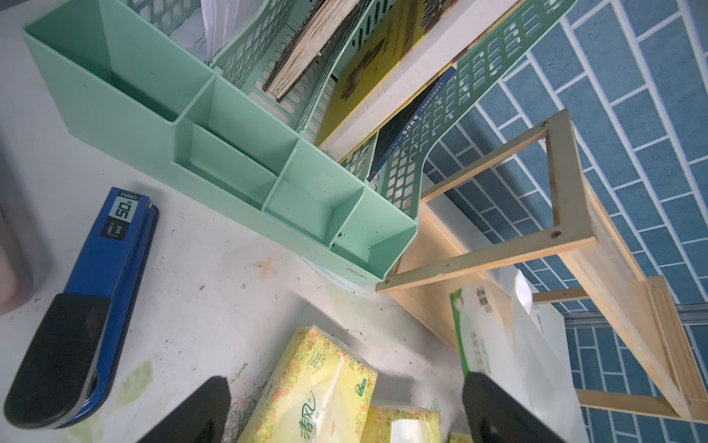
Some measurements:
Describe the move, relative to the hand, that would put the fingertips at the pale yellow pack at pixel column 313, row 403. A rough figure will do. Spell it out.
Three centimetres to the left, thirteen centimetres down, seven centimetres forward.

